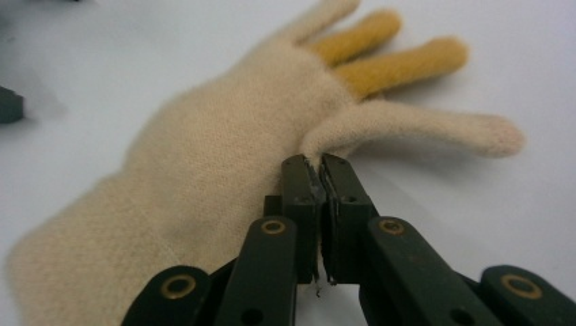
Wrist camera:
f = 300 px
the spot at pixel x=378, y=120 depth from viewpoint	9.9 cm
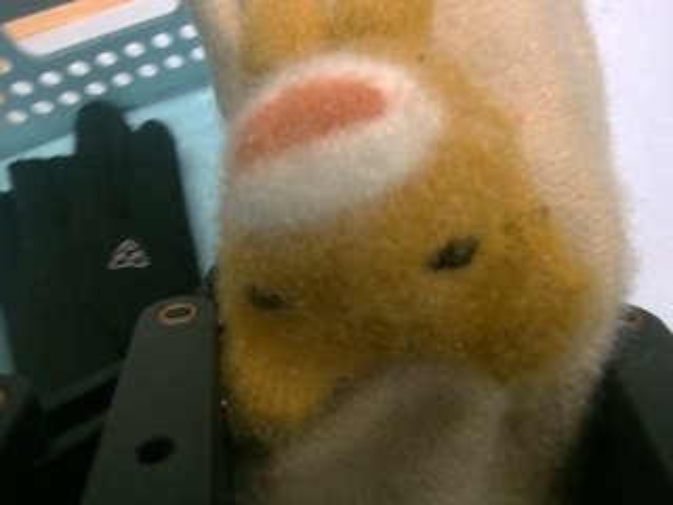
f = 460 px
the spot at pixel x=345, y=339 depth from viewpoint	6.5 cm
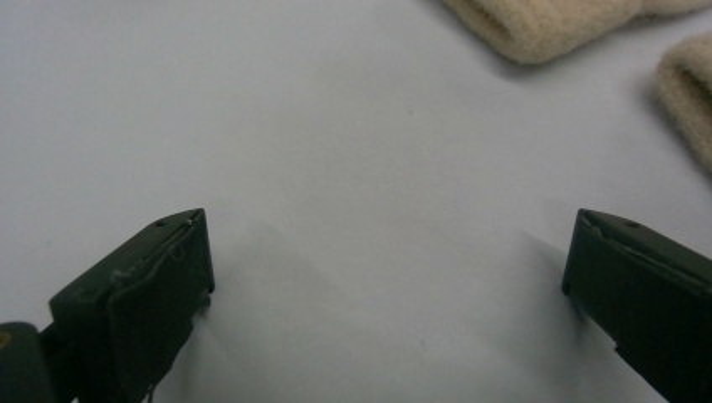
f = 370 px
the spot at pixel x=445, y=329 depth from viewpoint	9.3 cm
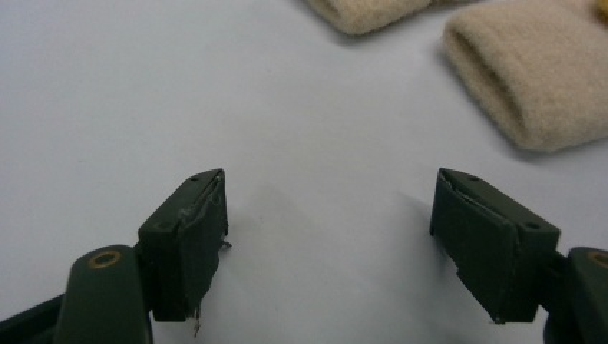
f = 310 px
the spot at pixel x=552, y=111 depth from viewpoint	11.0 cm
